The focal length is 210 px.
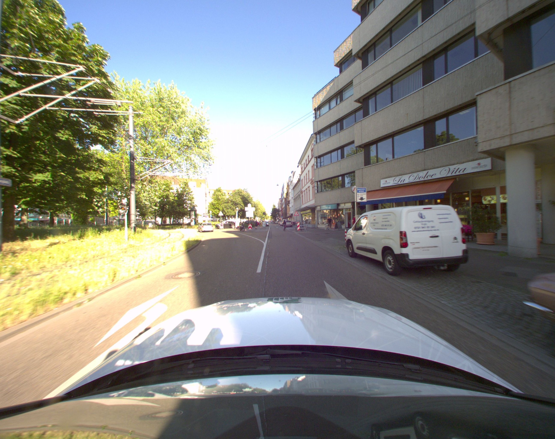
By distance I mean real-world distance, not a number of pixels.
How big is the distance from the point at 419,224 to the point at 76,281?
843cm

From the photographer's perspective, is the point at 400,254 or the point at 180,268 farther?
the point at 180,268

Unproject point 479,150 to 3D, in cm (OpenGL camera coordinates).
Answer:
(679, 230, -713)

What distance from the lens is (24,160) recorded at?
10.3 m

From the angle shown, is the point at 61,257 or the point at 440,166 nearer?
the point at 61,257

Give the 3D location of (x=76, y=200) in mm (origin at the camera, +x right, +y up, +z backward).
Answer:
(-14109, 1218, -14280)

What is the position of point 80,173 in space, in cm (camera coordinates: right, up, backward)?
(-1233, 269, -1276)

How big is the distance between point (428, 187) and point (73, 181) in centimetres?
2303

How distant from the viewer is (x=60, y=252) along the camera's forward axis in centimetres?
883

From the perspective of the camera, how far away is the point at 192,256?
9.14m

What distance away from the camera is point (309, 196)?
4137 centimetres

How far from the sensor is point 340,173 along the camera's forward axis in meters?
28.8

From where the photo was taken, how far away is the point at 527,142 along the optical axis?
646 centimetres

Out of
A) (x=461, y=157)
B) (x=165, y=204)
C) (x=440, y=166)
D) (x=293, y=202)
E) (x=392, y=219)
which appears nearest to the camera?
(x=392, y=219)

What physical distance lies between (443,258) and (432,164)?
10.1m

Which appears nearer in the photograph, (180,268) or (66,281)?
(66,281)

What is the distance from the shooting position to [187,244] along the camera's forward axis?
12033 millimetres

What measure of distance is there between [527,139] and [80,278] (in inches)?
505

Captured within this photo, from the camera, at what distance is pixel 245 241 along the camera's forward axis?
50.5 ft

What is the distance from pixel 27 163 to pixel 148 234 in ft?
29.9

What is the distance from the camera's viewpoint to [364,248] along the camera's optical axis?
7.03 m

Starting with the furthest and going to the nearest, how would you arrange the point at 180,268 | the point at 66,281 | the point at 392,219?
the point at 180,268, the point at 392,219, the point at 66,281

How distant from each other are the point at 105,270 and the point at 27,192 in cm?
1063
